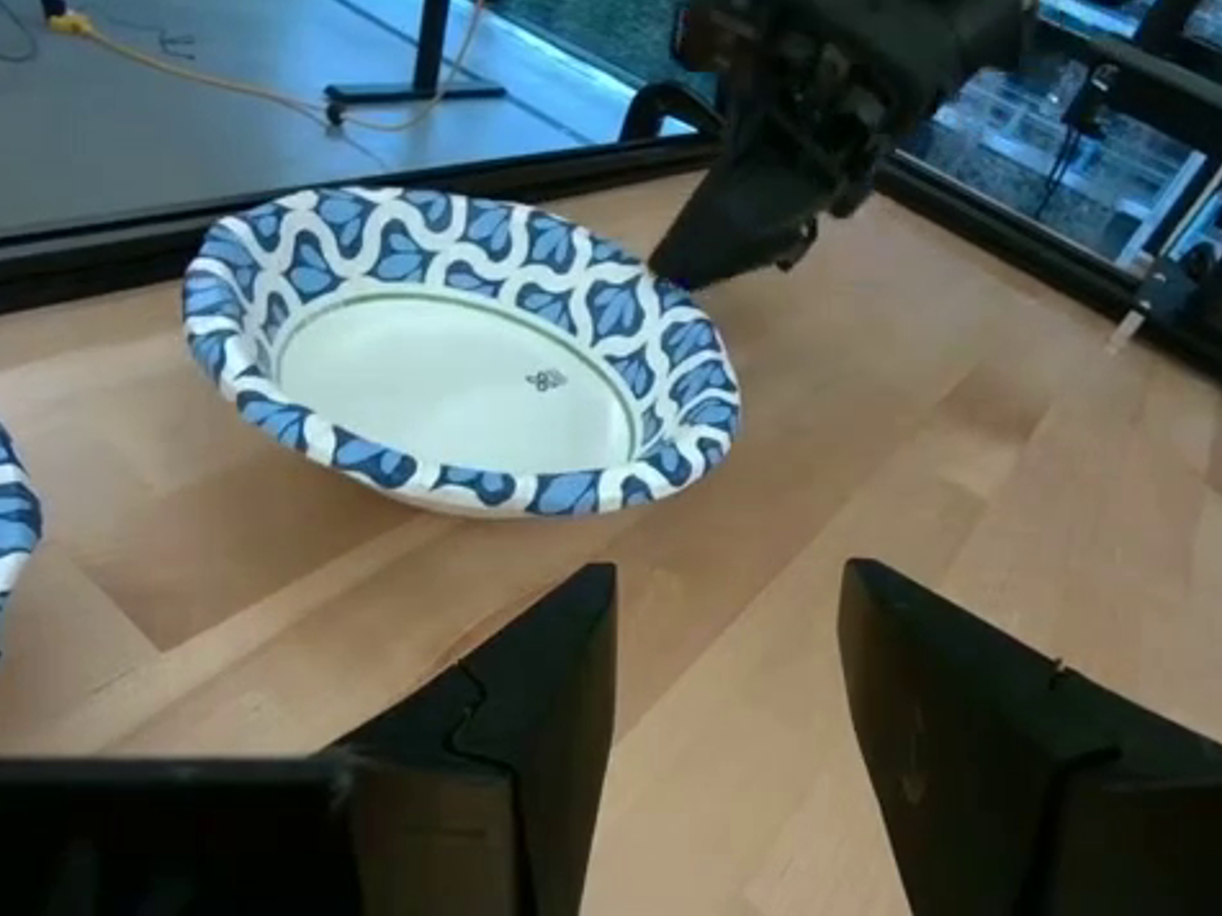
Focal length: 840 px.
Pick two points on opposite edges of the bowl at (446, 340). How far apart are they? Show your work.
Physical size: about 16.4 cm
Edges: (182, 314), (740, 396)
Size in pixels = sqrt((740 - 182)^2 + (396 - 314)^2) = 564 px
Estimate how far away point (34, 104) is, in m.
1.97
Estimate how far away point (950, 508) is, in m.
0.36
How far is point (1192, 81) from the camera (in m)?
0.99
